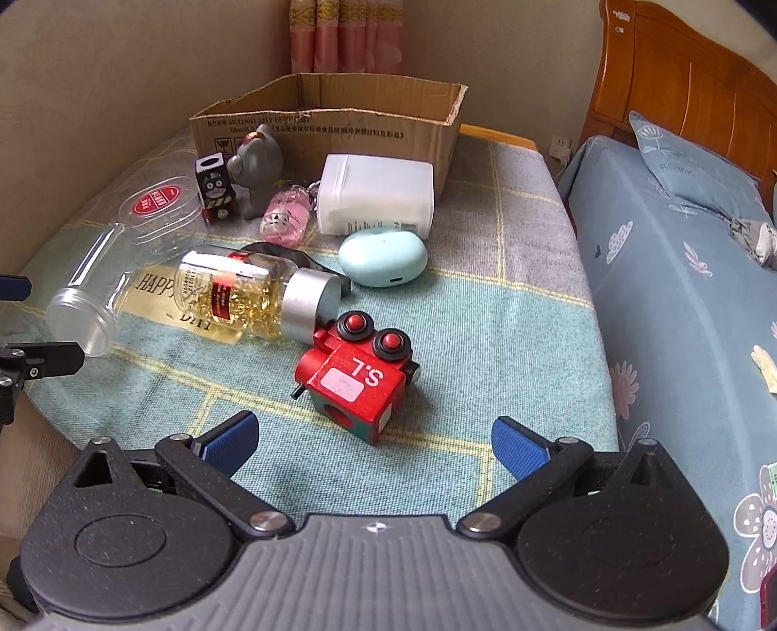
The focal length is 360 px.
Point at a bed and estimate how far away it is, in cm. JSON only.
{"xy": [680, 271], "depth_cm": 47.2}
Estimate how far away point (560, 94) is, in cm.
102.4
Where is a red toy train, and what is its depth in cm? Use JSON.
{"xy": [359, 373], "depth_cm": 15.9}
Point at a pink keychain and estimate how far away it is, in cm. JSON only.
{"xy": [287, 218], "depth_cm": 24.5}
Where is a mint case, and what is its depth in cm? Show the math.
Location: (383, 257)
Edge pixels: (339, 257), (428, 257)
Apparent size = 428 - 339 = 89 px
Actual size: about 5.8 cm
Depth = focal length * actual size / apparent size = 360 * 5.8 / 89 = 23.5 cm
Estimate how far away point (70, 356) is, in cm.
14.0
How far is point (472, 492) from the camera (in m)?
0.15
